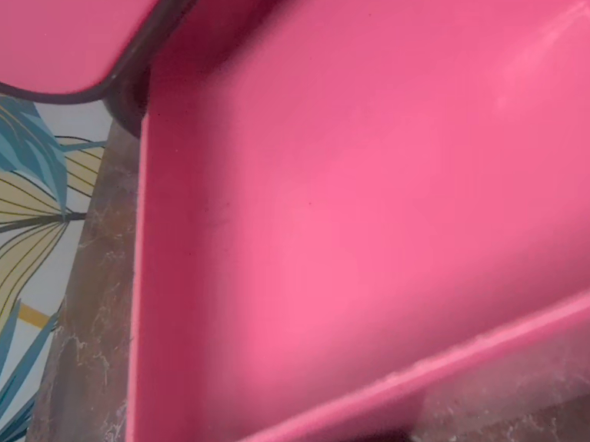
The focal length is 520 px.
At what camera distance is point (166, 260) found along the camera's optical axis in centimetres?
17.5

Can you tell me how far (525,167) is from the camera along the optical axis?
102 millimetres

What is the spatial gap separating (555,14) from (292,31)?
0.095 metres

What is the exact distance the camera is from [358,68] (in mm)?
148

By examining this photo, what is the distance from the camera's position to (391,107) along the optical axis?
0.441ft

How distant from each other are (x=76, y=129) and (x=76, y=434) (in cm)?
36.5

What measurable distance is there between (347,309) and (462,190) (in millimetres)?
42

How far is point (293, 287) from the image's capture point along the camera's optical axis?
0.151m

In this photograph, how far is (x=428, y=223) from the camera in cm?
11.9

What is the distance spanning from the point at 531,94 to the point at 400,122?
3.5cm

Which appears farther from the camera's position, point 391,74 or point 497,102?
point 391,74

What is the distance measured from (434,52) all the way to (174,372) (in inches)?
4.30

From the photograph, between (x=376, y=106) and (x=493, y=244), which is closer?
(x=493, y=244)

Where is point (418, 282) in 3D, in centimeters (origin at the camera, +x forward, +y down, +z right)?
(11.9, 1.3, 2.9)

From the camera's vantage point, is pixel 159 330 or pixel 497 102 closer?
pixel 497 102

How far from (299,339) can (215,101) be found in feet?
0.337

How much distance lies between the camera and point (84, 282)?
605 millimetres

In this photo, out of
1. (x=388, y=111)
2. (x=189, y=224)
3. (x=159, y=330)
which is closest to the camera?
(x=388, y=111)

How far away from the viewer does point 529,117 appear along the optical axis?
0.338ft

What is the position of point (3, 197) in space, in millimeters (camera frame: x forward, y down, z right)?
(675, -28, -339)

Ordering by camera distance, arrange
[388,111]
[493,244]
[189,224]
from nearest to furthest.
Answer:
1. [493,244]
2. [388,111]
3. [189,224]

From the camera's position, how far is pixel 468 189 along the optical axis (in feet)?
0.366

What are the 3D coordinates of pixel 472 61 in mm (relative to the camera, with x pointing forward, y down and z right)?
(117, -35, 42)
